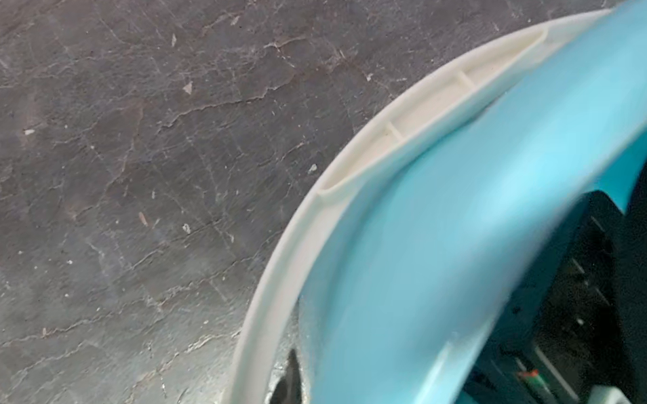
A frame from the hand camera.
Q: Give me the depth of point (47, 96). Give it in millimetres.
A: 221 mm.
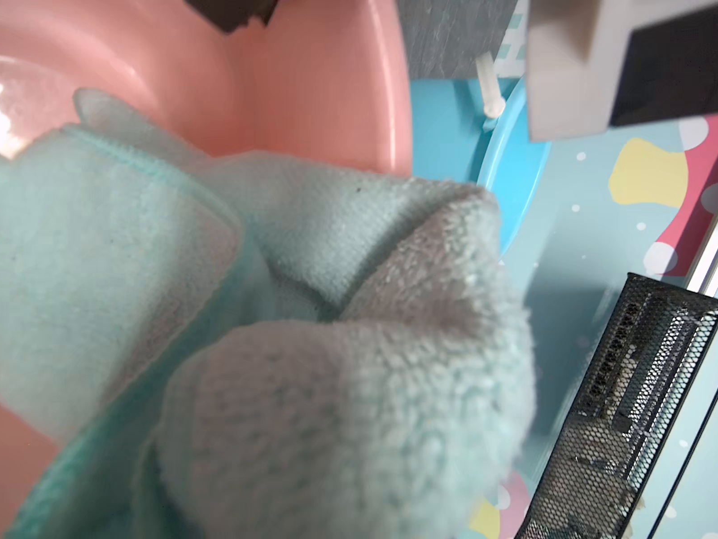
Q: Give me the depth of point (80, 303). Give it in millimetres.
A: 112 mm.
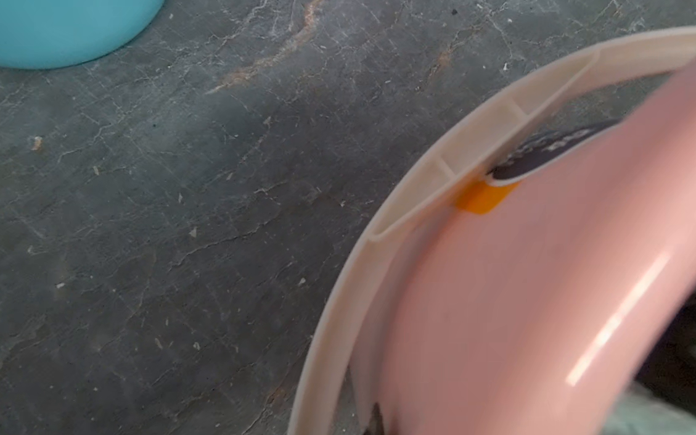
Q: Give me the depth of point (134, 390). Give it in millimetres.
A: 261 mm.
